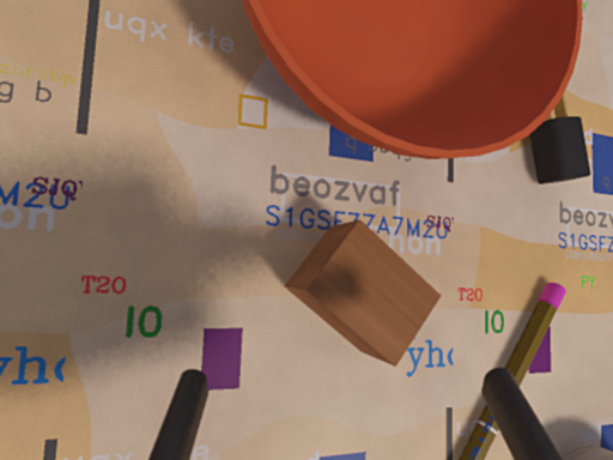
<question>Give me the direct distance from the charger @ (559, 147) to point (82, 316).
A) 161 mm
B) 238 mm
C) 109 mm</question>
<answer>B</answer>
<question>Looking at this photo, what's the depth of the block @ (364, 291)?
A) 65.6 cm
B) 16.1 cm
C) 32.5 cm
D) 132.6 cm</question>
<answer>B</answer>
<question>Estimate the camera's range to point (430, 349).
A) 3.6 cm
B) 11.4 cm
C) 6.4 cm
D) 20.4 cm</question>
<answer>D</answer>
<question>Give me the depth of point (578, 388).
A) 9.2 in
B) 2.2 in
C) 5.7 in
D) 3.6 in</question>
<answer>A</answer>
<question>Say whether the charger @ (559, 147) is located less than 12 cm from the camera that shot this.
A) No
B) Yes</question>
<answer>A</answer>
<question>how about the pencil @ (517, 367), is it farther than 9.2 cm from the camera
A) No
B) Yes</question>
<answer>B</answer>
